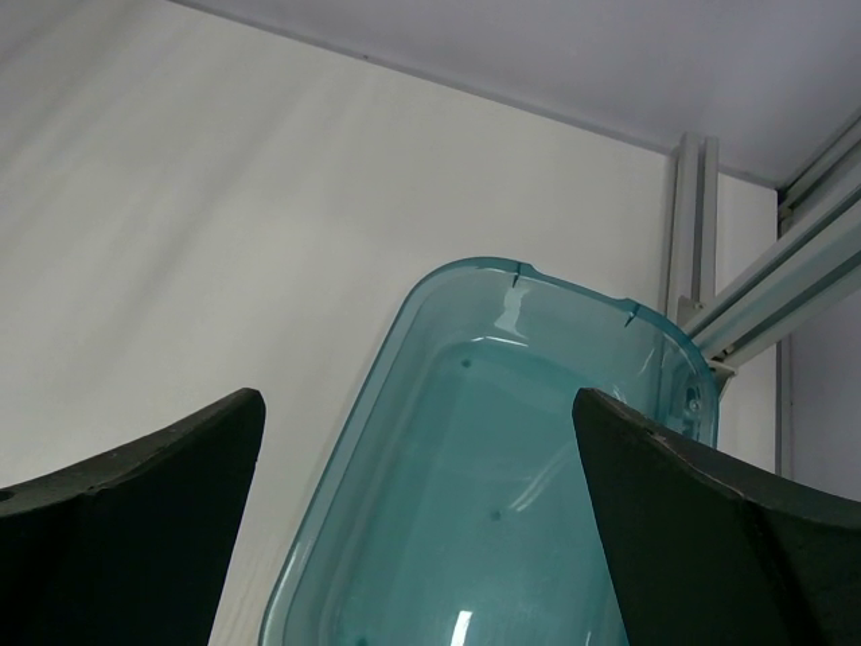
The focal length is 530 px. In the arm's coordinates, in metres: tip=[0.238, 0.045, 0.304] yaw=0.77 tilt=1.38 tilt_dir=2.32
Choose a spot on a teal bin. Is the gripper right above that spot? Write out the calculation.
Teal bin: pixel (450, 532)
Where the gripper would land: (383, 538)
Error right in the image ≈ 0.052 m
Error up in the image ≈ 0.005 m
Image right, in the arm's axes = (cos(yaw), sin(yaw)) = (cos(0.77), sin(0.77)) = (0.718, 0.696)
Image up, in the arm's axes = (-sin(yaw), cos(yaw)) = (-0.696, 0.718)
Move = error right · image right + error up · image up = 0.052 · (0.718, 0.696) + 0.005 · (-0.696, 0.718) = (0.034, 0.040) m
Goal = tip + move = (0.238, 0.045) + (0.034, 0.040) = (0.272, 0.085) m
Length of the move = √(0.034² + 0.040²) = 0.052 m
Lined up (within 0.02 m)? 0.052 ≥ 0.02, so no
